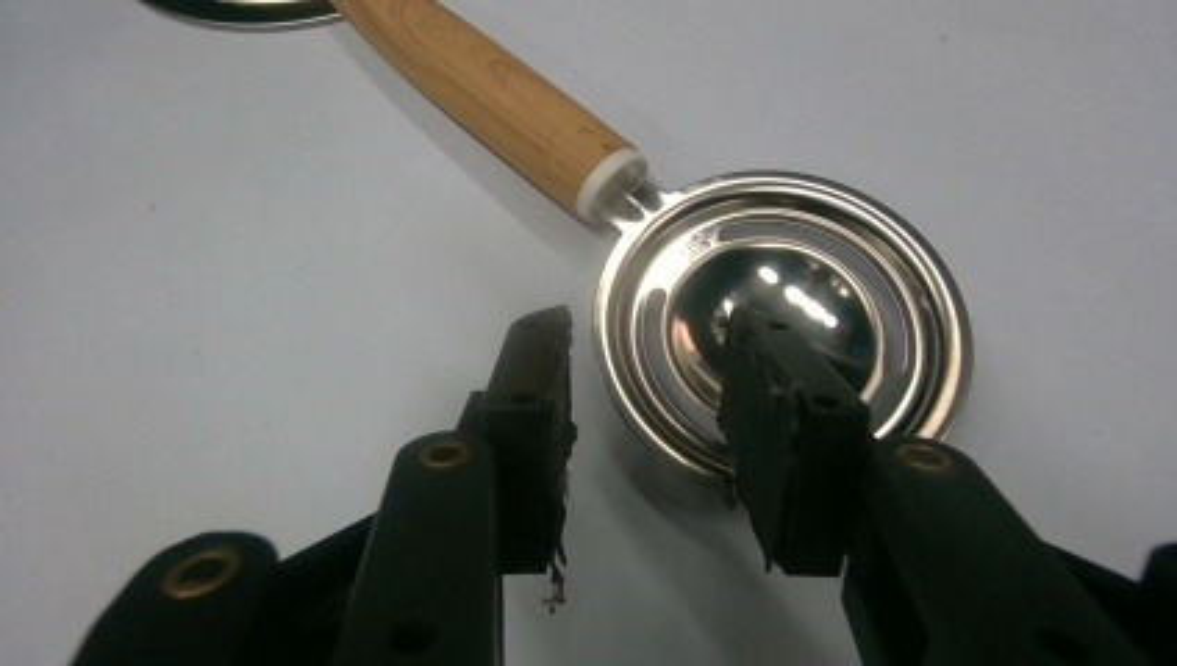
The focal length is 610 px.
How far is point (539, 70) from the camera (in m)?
0.172
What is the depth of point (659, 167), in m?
0.156
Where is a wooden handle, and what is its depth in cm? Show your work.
Location: (487, 106)
Opposite edges: (459, 126), (514, 56)
Apparent span = √((514 − 459)² + (126 − 56)²) = 89 px
True span ≈ 2.1 cm
Depth = focal length × true span ÷ apparent span = 610 × 2.1 ÷ 89 = 14.4 cm
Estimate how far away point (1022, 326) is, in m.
0.132
